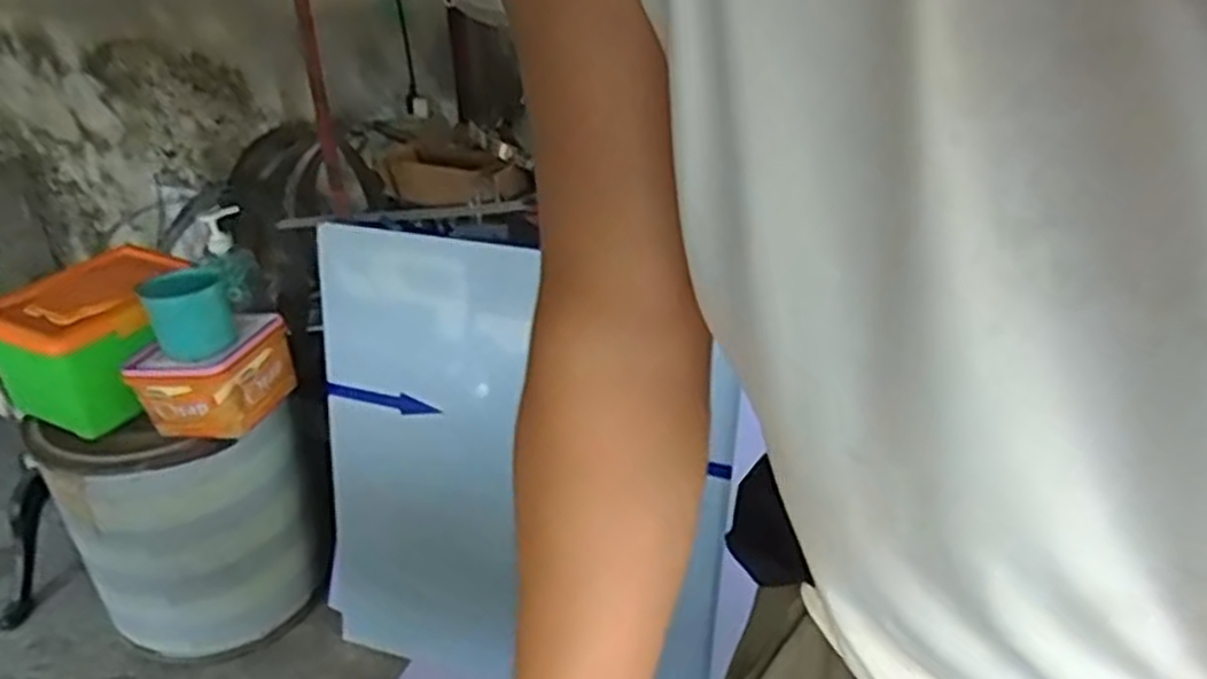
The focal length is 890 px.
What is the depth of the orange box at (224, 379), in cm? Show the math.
Edge pixels: (126, 385), (287, 330)
Real span: about 26.9 cm
Span in pixels = sqrt((287 - 126)^2 + (385 - 330)^2) = 170 px
Distance = focal length * real span / span in pixels = 890 * 26.9 / 170 = 140.8 cm
